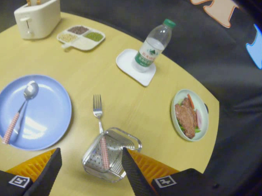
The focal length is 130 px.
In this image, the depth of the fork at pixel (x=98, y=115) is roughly 31 cm.
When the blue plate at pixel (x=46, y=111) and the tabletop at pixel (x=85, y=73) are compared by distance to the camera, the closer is the blue plate.
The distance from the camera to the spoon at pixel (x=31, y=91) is 26 cm.
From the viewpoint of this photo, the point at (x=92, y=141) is 28 cm away.
